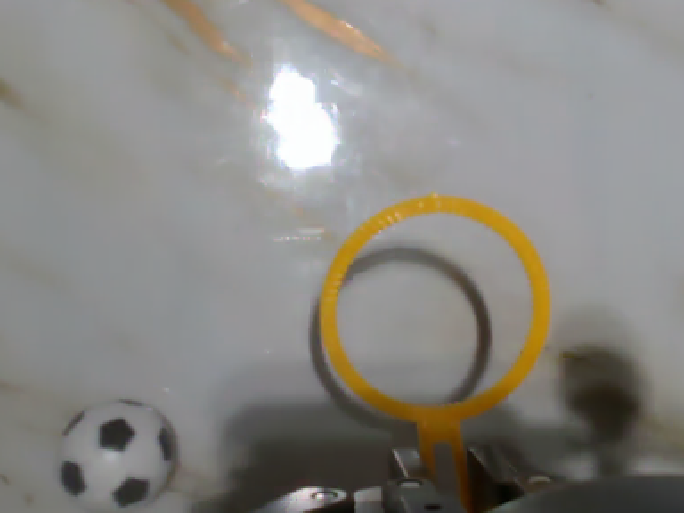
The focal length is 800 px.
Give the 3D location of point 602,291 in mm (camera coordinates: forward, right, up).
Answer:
(275, 87, -12)

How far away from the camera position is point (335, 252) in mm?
269

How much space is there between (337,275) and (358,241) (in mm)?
13

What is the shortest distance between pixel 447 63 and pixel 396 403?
0.377ft

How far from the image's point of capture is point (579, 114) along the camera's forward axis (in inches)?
10.81

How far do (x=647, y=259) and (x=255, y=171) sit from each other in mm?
134

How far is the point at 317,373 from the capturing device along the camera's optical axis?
269mm

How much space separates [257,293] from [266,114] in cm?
5.9

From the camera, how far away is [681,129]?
10.89 inches

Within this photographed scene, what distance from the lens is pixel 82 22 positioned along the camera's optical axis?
0.265 m

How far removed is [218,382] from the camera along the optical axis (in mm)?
267

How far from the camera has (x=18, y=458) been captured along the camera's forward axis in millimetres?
263

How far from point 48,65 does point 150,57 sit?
0.109 ft

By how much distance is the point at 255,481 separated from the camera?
0.877 feet

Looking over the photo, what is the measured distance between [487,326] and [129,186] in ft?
0.422

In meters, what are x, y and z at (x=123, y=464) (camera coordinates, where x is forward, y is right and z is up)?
(0.233, -0.064, -0.061)

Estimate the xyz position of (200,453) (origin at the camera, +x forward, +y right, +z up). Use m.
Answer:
(0.266, -0.047, -0.066)

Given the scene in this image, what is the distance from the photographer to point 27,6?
0.866 feet
